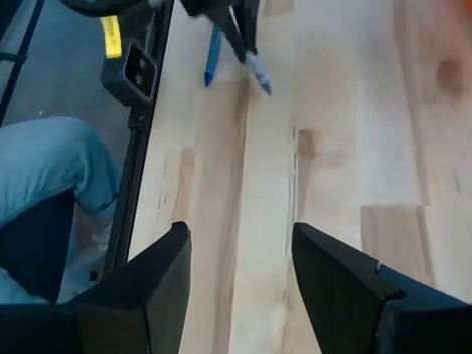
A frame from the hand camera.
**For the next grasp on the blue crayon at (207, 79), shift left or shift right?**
left

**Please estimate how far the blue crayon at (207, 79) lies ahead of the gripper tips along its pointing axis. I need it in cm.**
22.8

